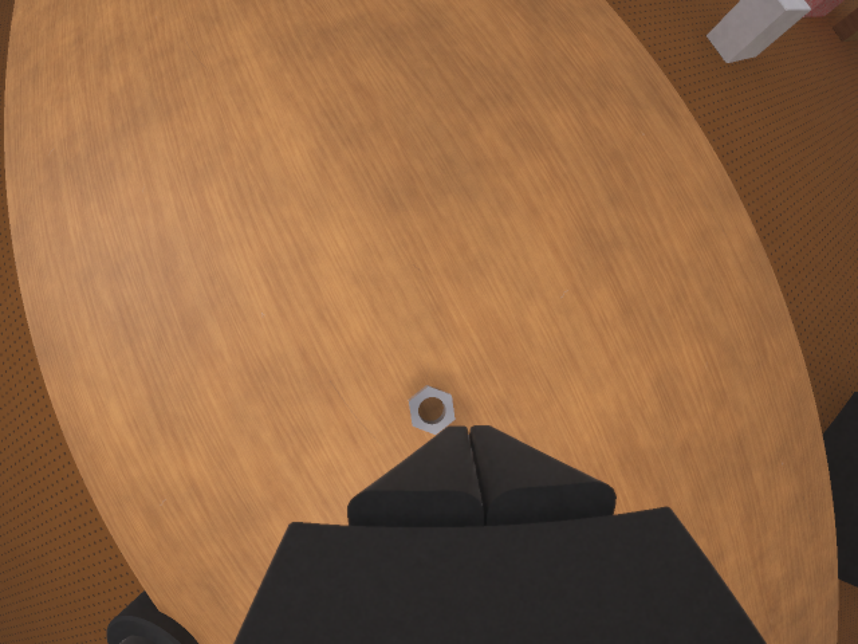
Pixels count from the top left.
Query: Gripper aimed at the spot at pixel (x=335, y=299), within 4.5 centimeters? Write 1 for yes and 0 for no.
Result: 0
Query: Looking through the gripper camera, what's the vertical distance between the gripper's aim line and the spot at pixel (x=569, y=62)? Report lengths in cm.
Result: up 22.0 centimeters
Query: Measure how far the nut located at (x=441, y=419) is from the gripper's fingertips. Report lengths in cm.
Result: 10.0 centimeters
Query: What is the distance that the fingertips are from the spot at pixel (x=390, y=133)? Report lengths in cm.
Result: 21.8 centimeters
